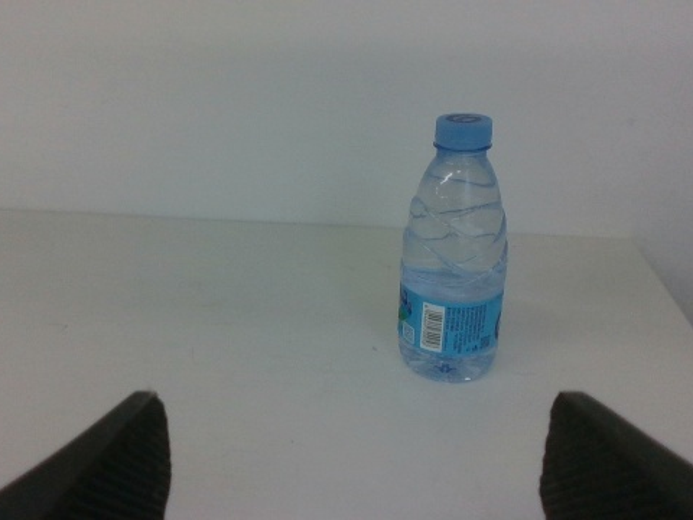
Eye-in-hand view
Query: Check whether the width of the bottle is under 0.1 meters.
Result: yes
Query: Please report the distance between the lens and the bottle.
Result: It's 0.380 meters away.
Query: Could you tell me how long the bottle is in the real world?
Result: My estimate is 0.163 meters.
